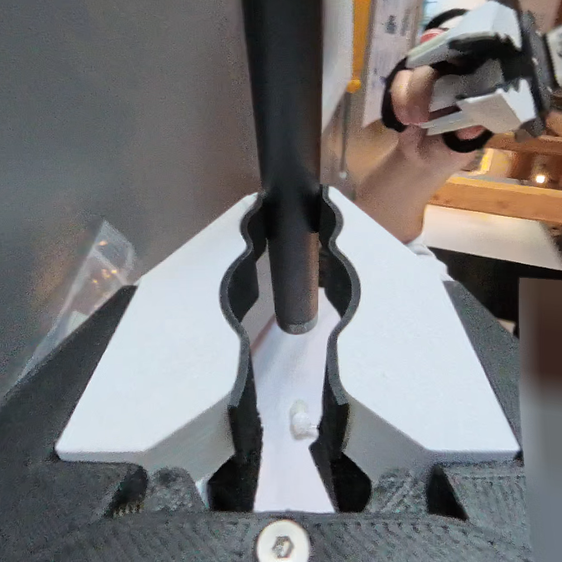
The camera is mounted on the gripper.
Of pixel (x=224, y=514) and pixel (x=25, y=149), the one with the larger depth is pixel (x=25, y=149).
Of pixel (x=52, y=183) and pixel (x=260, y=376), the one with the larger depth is pixel (x=260, y=376).
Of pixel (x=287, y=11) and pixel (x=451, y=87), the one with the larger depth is pixel (x=451, y=87).
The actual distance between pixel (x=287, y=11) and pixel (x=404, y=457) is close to 79 mm.
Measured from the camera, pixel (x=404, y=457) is 67 mm away.
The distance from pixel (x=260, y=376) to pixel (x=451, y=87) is 239 mm.
